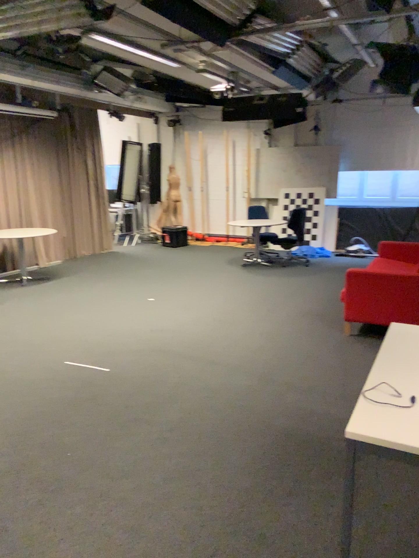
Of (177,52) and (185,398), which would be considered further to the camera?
(177,52)

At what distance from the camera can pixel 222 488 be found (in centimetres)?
227

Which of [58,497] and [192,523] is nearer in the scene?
[192,523]

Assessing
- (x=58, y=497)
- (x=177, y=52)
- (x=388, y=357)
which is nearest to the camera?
(x=388, y=357)

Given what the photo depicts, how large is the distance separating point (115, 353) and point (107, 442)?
139 cm

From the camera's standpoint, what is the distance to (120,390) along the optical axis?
331 cm

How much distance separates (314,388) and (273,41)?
10.5 feet

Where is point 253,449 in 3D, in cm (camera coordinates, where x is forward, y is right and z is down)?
(259, 25, 99)

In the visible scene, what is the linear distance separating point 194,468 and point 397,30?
3.96 meters

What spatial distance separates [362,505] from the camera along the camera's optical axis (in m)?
2.13

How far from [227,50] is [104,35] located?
1.21m

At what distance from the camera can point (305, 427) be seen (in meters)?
2.81

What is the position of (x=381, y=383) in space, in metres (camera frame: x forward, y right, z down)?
(1.73, 0.65, 0.41)

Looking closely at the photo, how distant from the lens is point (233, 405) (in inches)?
121

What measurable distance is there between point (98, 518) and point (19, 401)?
1.36 metres

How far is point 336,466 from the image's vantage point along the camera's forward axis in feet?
8.03

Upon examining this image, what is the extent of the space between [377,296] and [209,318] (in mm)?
1716

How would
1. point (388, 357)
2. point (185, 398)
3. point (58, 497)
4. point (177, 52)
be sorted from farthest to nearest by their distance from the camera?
1. point (177, 52)
2. point (185, 398)
3. point (58, 497)
4. point (388, 357)

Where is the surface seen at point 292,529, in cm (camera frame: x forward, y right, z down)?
(200, 36, 111)

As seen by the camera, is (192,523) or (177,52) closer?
(192,523)

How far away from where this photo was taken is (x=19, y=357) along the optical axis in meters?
3.92

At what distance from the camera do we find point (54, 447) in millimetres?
2619

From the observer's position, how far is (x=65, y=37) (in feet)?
11.8
